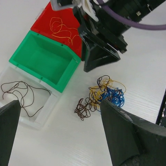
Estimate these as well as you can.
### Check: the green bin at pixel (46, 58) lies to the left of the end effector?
Yes

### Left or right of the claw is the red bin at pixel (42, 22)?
My answer: left.

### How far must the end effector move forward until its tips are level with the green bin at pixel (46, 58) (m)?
0.311 m more.

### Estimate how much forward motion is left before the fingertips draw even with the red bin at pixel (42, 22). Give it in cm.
Looks like 38.5 cm.

